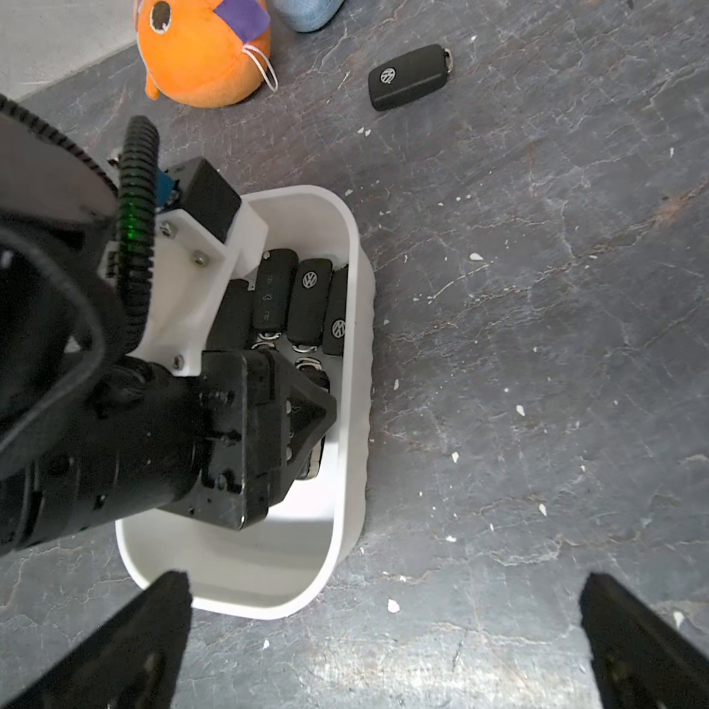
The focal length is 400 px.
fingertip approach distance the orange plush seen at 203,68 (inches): 13.1
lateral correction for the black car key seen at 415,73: right
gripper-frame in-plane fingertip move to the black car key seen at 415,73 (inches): 0.6 to the right, 5.3 up
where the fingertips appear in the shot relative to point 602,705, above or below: above
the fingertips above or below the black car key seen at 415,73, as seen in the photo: below
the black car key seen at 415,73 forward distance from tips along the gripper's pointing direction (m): 0.316
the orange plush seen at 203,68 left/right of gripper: left
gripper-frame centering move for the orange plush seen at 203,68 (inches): 6.2 to the left, 5.5 up
